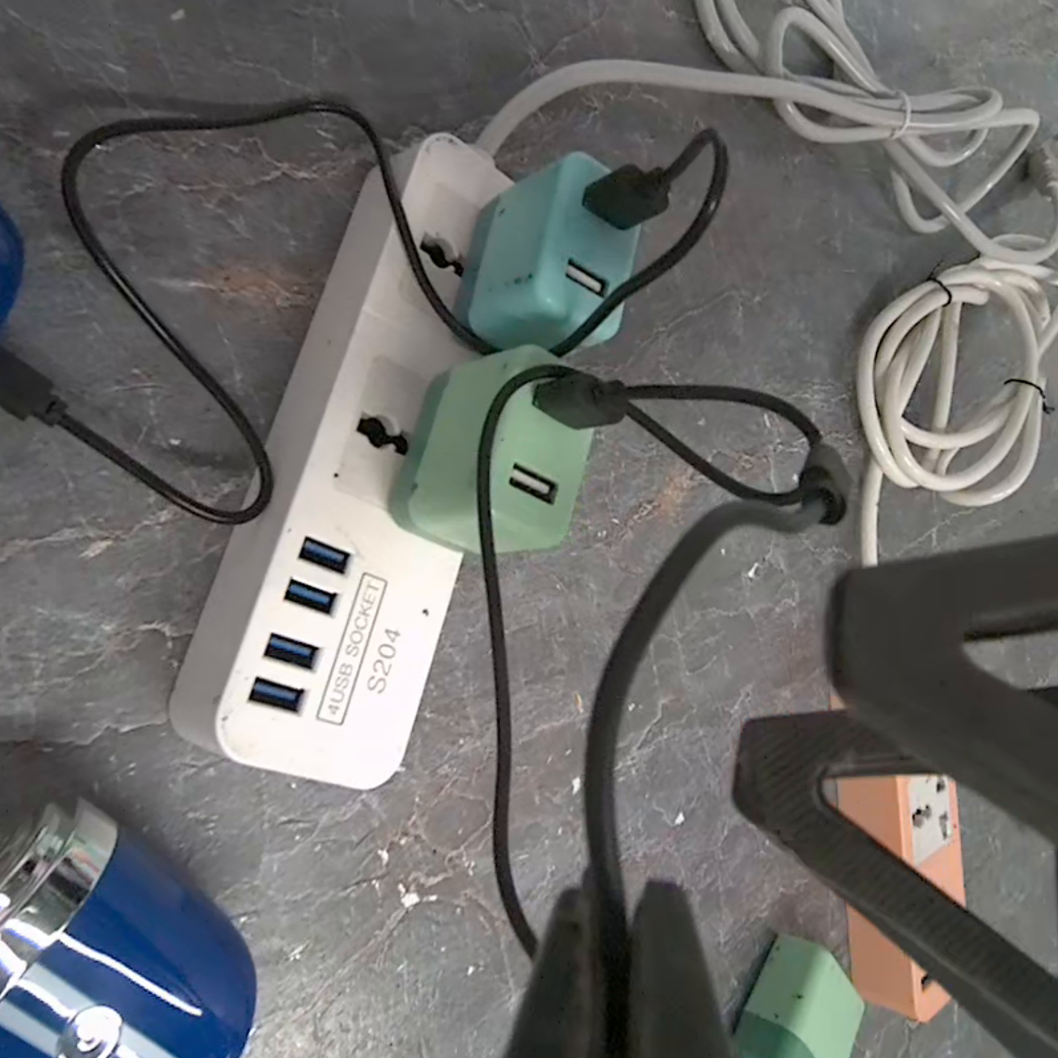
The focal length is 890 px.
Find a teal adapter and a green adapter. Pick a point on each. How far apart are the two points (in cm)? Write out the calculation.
Teal adapter: pixel (553, 254), depth ≈ 20.9 cm
Green adapter: pixel (536, 487), depth ≈ 20.0 cm
Gap in the image plane ≈ 5.1 cm
Depth gap = 20.9 - 20.0 = 0.9 cm
Straight-line distance = sqrt(gap in the image plane^2 + depth gap^2) = sqrt(5.1^2 + 0.9^2) = 5.2 cm
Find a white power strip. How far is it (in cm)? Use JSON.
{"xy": [305, 669], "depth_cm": 20.7}
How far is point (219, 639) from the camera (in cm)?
20.6
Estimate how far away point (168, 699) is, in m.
0.214
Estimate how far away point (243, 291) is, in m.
0.233
